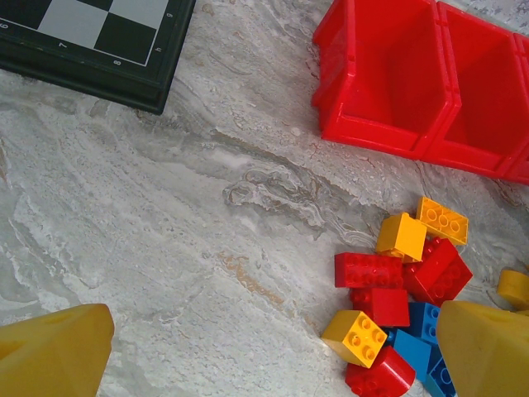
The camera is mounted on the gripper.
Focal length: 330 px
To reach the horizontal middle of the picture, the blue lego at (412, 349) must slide left.
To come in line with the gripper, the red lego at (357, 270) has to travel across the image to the left.
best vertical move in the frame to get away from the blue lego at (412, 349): up
